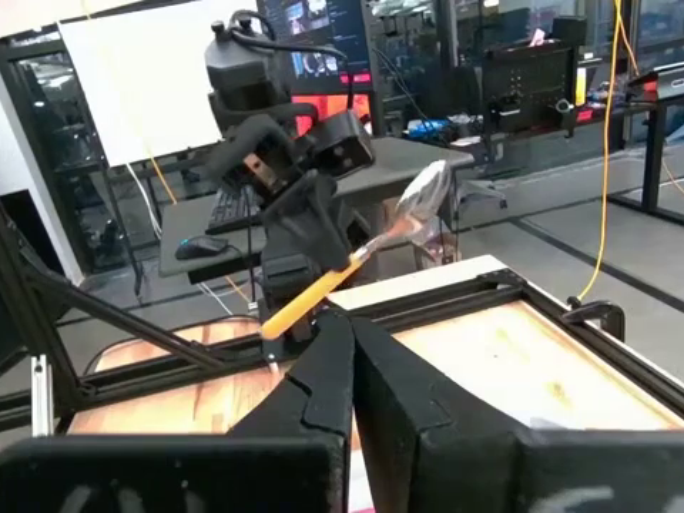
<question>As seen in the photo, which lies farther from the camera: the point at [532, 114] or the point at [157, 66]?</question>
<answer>the point at [157, 66]</answer>
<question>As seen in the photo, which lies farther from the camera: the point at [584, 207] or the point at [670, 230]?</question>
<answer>the point at [584, 207]</answer>
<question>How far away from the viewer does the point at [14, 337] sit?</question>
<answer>2.77 m</answer>
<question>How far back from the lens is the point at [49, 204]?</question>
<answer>3.24 m</answer>
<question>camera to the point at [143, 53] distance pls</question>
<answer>2.88 m</answer>
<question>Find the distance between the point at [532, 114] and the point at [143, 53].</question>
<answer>2.36 m</answer>
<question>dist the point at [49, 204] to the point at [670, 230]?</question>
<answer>4.12 m</answer>
